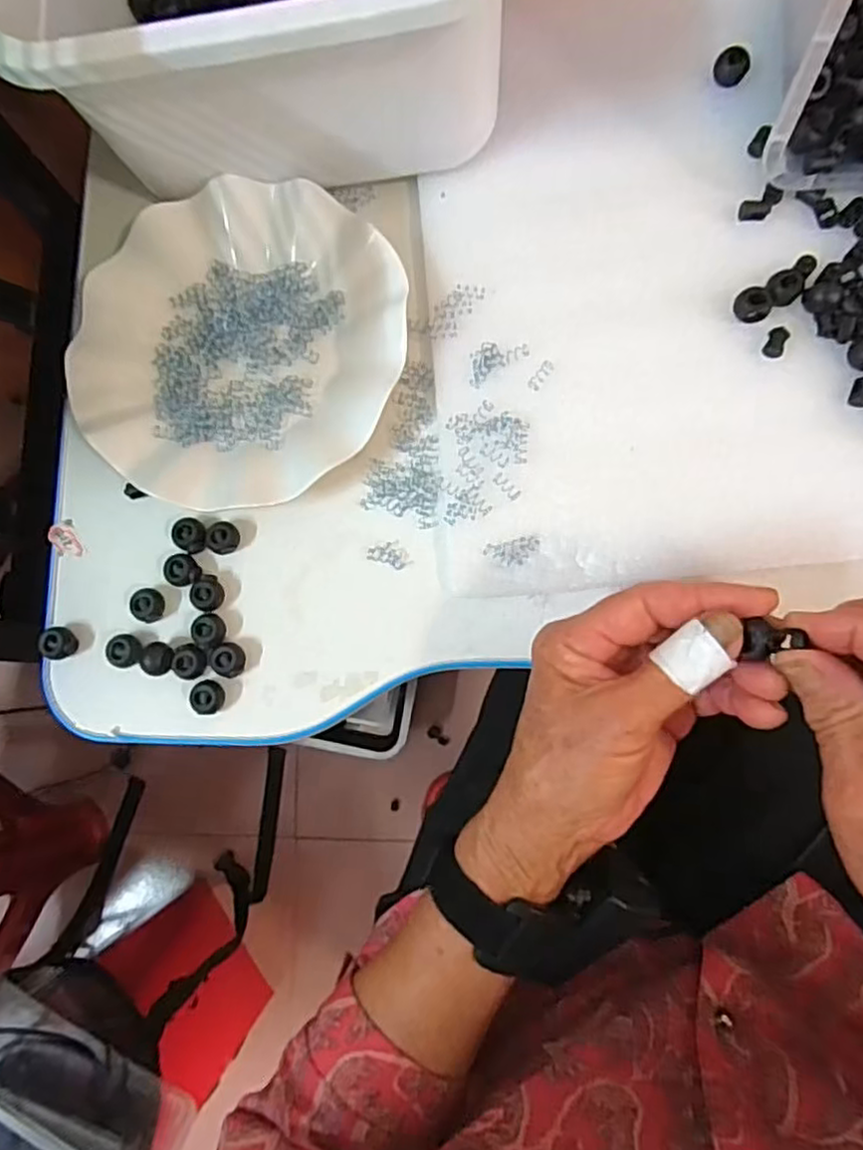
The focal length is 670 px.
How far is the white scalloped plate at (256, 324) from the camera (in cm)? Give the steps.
Edges: (64, 352), (406, 352)
Physical size ~ 18.6 cm
Apparent size = 406 - 64 = 342 px
Distance from the camera = focal length * physical size / apparent size = 670 * 18.6 / 342 = 36.4 cm
